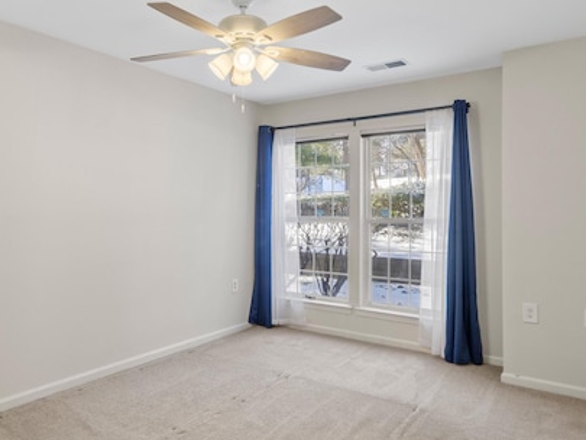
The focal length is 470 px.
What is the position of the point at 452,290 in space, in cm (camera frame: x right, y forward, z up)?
(131, 408, -58)

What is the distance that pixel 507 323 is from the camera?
11.9 ft

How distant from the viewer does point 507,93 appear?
359cm

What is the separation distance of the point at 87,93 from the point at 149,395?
2.20 m

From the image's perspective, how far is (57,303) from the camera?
3.21 metres

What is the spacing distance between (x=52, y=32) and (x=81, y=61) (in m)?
0.31

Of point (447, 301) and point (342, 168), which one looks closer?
point (447, 301)

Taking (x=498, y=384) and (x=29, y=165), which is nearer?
(x=29, y=165)

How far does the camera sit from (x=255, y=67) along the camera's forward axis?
2.55m

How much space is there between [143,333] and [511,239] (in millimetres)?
2940

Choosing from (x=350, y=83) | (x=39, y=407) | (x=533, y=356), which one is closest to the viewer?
(x=39, y=407)

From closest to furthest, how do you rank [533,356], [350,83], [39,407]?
[39,407], [533,356], [350,83]

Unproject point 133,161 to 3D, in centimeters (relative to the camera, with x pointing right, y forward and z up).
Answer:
(-129, 374, 47)

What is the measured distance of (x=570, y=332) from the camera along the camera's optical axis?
3.39m

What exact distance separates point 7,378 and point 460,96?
4.05 meters

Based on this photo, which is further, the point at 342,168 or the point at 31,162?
the point at 342,168

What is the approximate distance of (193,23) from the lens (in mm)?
2151

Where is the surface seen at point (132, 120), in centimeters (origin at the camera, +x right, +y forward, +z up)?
(-130, 371, 80)

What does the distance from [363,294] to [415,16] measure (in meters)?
2.66

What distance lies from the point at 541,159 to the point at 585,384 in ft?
5.04

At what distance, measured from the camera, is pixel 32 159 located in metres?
3.03

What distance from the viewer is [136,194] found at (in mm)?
3781

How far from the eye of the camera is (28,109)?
118 inches
